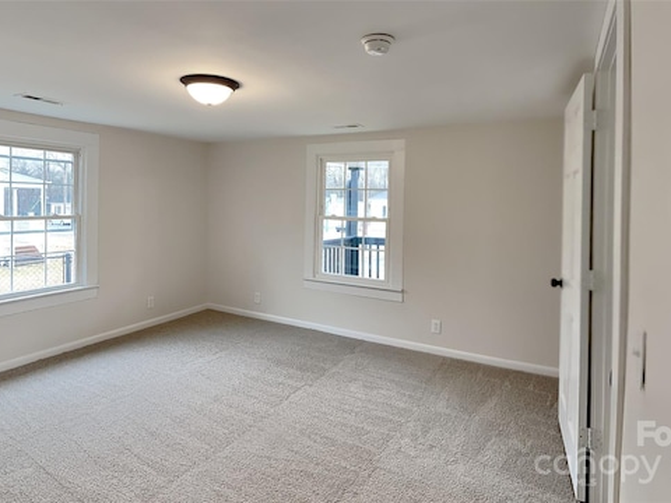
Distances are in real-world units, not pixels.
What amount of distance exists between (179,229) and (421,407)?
359cm

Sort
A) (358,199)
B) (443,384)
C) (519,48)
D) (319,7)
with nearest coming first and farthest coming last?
(319,7) < (519,48) < (443,384) < (358,199)

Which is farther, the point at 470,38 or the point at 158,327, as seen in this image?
the point at 158,327

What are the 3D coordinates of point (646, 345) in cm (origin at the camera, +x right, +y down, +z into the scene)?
(75, 23, 107)

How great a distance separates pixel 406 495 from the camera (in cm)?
221

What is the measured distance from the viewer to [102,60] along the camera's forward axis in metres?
2.32

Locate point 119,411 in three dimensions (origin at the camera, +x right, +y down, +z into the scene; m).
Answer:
(-1.48, 1.09, 3.02)

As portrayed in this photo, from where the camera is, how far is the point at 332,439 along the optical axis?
8.95 feet

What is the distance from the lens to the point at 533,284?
12.6ft

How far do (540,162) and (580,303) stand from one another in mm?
1978

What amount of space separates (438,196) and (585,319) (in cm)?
229

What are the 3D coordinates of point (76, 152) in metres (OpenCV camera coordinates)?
(-2.49, -0.94, 4.23)

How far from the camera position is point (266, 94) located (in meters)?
2.99

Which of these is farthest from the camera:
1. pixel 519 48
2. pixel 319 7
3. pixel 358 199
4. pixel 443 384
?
pixel 358 199

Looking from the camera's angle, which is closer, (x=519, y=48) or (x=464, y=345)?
(x=519, y=48)

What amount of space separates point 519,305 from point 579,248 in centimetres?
186

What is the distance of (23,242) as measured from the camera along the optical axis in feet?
12.8

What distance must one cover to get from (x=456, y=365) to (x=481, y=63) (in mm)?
2667

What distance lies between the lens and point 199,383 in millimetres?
3512

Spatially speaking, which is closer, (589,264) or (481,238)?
(589,264)

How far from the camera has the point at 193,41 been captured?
2.03 meters

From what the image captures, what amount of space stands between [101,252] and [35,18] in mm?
3049

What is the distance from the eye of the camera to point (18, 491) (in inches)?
85.6
